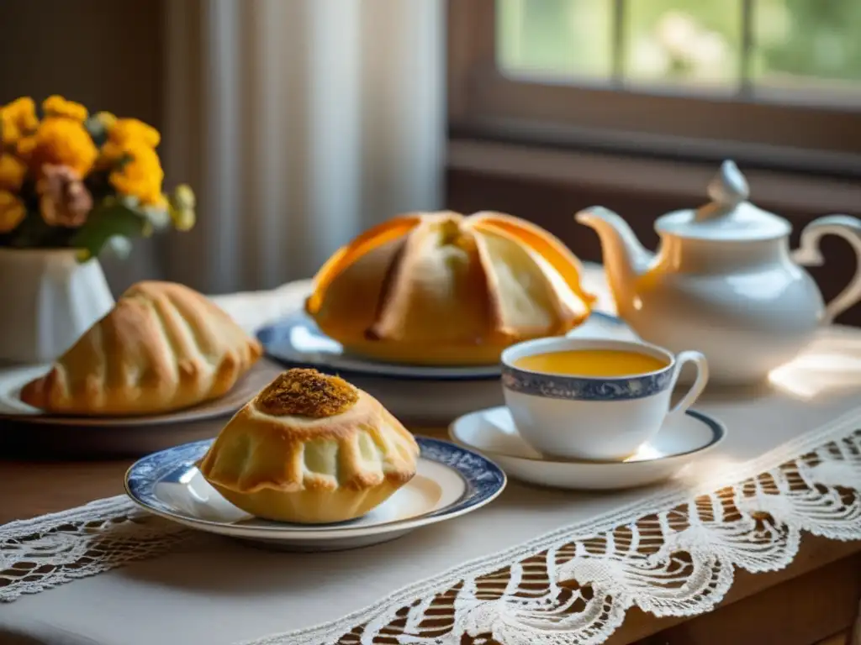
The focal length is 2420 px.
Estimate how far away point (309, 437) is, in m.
1.178
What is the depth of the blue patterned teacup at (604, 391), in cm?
126.6
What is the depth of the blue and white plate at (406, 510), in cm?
121.1
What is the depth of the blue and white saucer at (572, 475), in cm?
129.1
